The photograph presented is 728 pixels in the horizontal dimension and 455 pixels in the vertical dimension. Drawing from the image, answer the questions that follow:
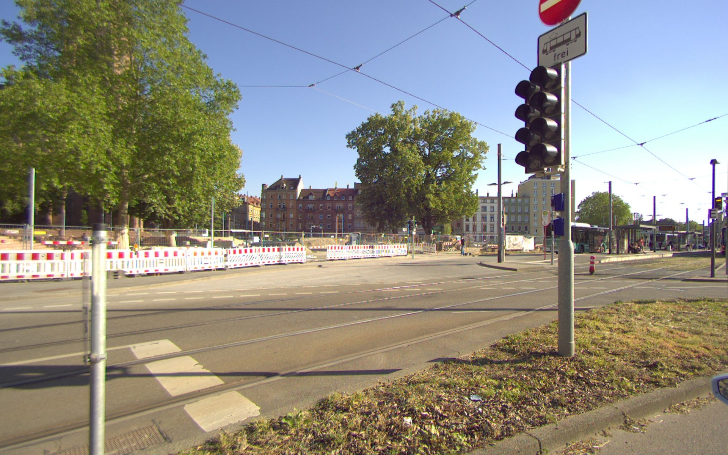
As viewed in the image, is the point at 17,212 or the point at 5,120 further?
the point at 17,212

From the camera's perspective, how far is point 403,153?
48.2 meters

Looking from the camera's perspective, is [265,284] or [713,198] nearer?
[265,284]

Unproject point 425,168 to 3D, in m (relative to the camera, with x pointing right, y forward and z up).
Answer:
(9.21, 58.24, 9.23)

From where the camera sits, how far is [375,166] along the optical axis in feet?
169

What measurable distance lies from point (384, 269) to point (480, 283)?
6.17 m

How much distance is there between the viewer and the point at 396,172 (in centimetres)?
4938

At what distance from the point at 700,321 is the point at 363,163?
53.0 meters

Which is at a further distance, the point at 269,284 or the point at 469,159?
the point at 469,159

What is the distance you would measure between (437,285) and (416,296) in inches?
89.2

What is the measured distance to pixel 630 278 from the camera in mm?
13939

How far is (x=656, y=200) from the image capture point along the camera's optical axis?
4891 cm

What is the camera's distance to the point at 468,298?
357 inches

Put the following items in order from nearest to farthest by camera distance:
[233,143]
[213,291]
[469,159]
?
[213,291]
[233,143]
[469,159]

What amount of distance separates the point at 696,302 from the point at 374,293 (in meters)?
6.84

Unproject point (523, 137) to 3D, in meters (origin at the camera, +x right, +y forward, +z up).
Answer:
(1.90, 4.51, 1.08)

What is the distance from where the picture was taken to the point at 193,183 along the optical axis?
96.2ft

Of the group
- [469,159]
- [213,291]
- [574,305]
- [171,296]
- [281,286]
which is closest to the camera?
[574,305]

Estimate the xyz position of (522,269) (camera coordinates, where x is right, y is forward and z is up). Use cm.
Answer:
(745, 1789, -178)

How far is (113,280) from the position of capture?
12.3 meters

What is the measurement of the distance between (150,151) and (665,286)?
29.1 meters

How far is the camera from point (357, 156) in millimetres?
59307

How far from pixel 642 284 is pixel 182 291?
14.0 m
